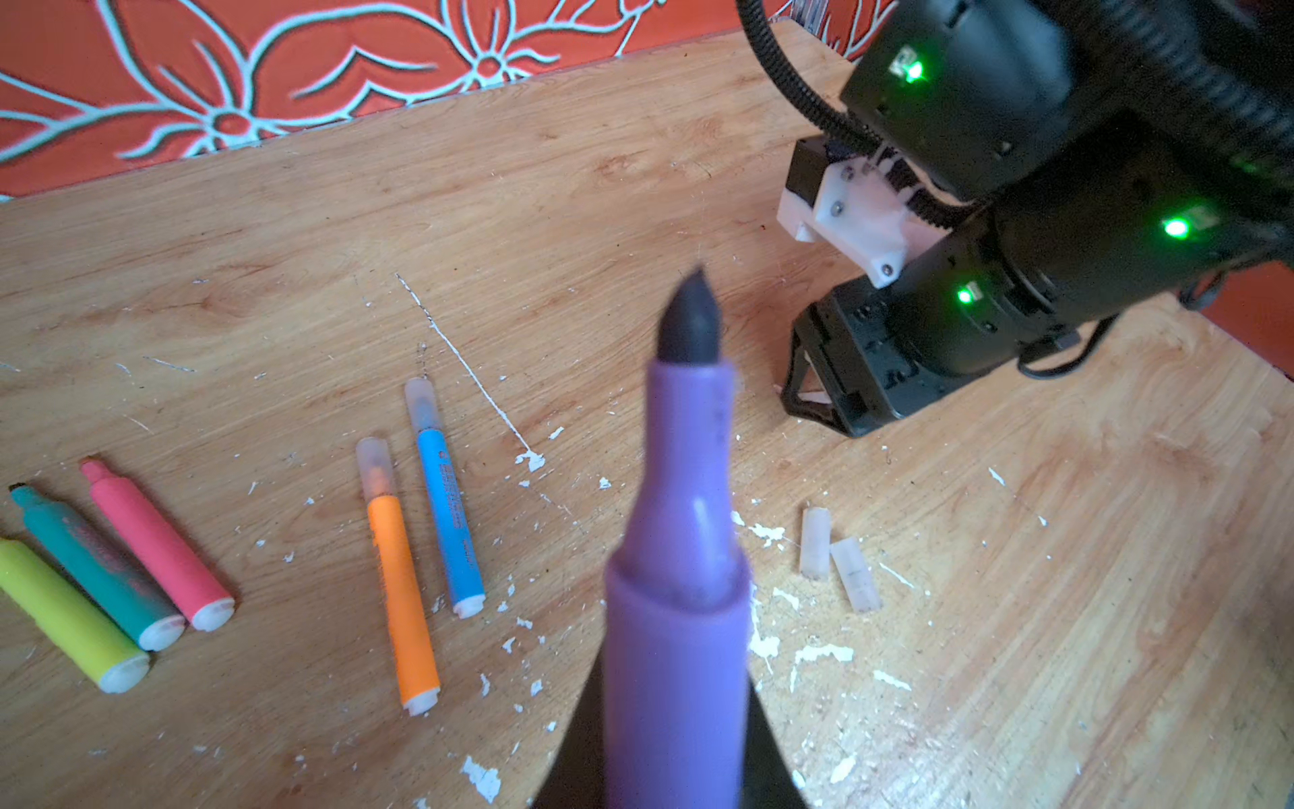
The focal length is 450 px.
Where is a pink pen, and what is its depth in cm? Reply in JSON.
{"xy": [150, 534], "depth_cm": 22.2}
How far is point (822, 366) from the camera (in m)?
0.23
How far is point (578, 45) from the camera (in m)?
0.51
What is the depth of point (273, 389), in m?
0.28
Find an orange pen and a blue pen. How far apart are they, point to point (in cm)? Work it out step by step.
Orange pen: pixel (406, 619), depth: about 21.5 cm
Blue pen: pixel (420, 394), depth: about 27.6 cm
Gap in the image plane: about 10.2 cm
Depth gap = 27.6 - 21.5 = 6.1 cm
Distance = sqrt(gap in the image plane^2 + depth gap^2) = sqrt(10.2^2 + 6.1^2) = 11.9 cm
